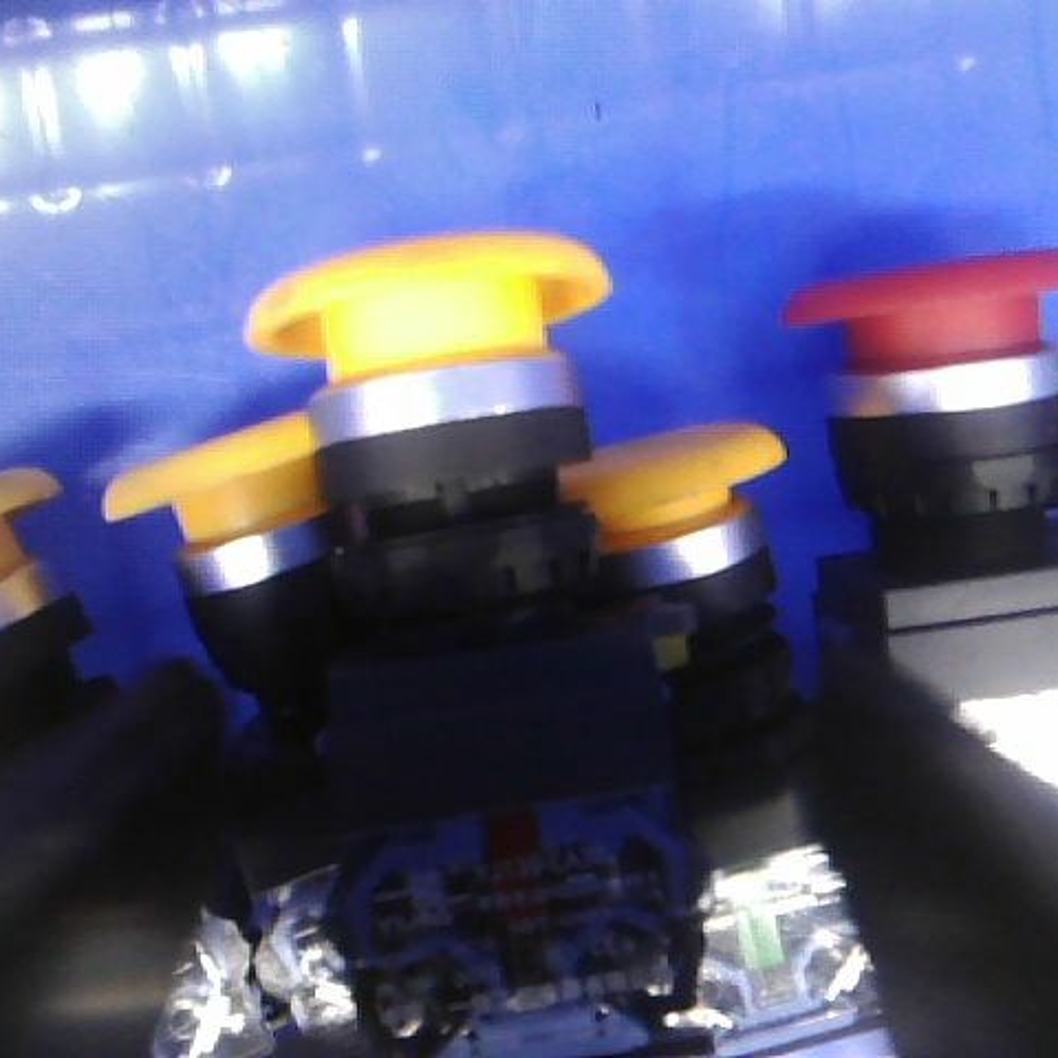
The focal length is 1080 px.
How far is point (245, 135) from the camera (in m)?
0.156
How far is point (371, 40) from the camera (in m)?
0.156
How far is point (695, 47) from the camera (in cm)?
15.7
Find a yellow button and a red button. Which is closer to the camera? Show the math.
Yellow button: at (474, 296), depth ≈ 10.5 cm
Red button: at (964, 309), depth ≈ 13.2 cm
Comparison: 10.5 < 13.2
Answer: yellow button
